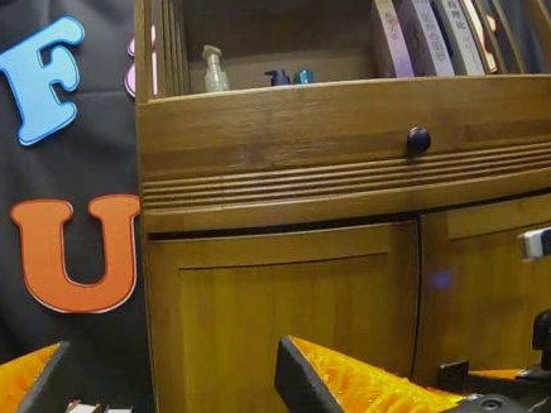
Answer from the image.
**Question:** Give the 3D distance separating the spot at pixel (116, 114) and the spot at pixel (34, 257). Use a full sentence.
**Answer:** From the spot at pixel (116, 114) to the spot at pixel (34, 257) it is 0.384 m.

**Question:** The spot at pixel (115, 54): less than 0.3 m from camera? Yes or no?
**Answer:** no

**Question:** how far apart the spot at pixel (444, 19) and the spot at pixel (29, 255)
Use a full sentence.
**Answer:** Taking depth into account, the spot at pixel (444, 19) and the spot at pixel (29, 255) are 0.963 m apart.

